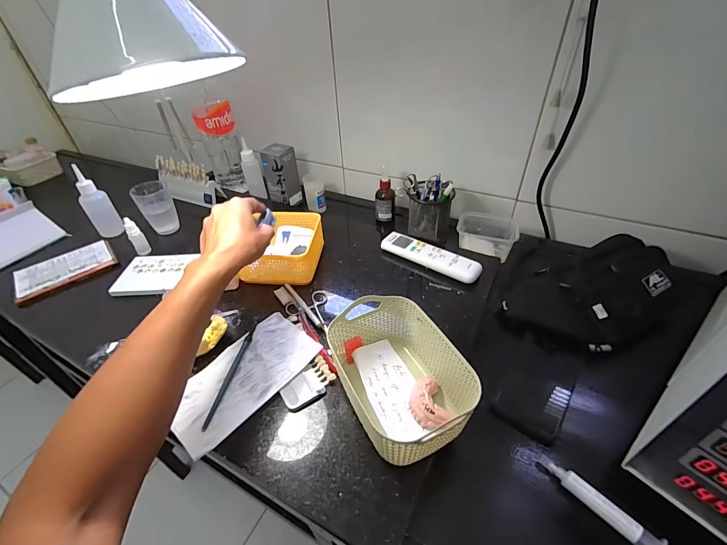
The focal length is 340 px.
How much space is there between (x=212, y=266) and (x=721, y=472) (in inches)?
19.16

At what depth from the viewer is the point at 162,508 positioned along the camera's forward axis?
3.218 feet

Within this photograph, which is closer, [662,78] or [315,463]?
[315,463]

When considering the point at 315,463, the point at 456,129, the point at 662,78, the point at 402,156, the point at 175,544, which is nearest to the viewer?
the point at 315,463

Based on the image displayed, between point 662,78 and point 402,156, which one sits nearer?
point 662,78

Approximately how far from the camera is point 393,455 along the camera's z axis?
36.1cm

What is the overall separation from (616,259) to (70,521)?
641 millimetres

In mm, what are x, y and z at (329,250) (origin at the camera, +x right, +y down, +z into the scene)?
(-65, -42, 645)

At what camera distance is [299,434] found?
2.320 ft

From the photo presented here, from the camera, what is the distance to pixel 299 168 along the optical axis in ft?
2.816

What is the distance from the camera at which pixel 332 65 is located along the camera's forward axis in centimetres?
68.9

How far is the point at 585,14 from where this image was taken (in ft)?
1.512

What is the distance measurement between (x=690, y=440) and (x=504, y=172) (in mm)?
512

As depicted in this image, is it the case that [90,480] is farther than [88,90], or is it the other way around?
[88,90]

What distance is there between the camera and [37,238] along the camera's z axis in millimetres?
788

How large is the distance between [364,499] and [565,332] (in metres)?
0.349

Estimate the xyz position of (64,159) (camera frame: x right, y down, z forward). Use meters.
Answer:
(-1.034, -0.391, 1.174)

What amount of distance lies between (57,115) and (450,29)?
1.489 metres

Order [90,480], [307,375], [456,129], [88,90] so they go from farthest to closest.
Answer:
1. [456,129]
2. [307,375]
3. [88,90]
4. [90,480]

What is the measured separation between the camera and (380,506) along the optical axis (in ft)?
1.080

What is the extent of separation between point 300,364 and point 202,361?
0.461ft

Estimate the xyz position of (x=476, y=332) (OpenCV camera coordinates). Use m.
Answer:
(0.163, 0.087, 0.489)

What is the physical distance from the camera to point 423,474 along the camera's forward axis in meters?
0.352
